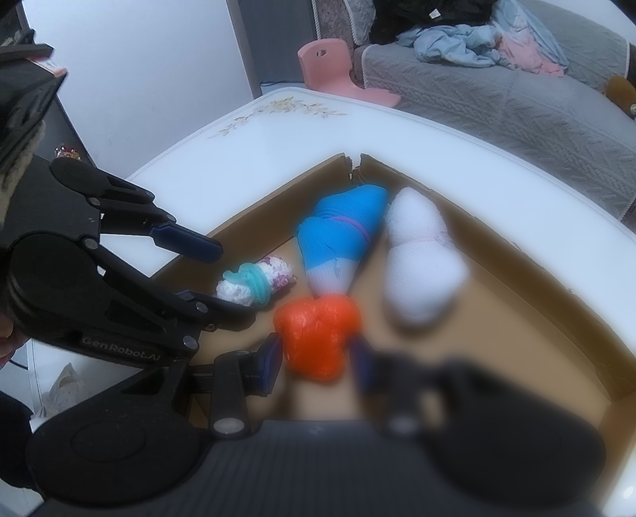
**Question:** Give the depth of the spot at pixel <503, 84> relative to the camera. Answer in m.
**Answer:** 0.625 m

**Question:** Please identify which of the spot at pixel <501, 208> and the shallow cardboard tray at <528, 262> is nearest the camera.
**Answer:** The shallow cardboard tray at <528, 262>

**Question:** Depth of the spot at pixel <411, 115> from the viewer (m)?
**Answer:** 0.345 m

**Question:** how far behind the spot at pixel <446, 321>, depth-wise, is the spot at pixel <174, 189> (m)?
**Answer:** 0.154 m

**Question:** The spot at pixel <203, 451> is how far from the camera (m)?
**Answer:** 0.049 m

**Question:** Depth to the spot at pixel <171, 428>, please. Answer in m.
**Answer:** 0.052 m

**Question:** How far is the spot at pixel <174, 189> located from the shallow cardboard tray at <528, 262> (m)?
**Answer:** 0.368 m

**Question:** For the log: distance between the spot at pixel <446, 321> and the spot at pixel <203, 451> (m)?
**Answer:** 0.163 m

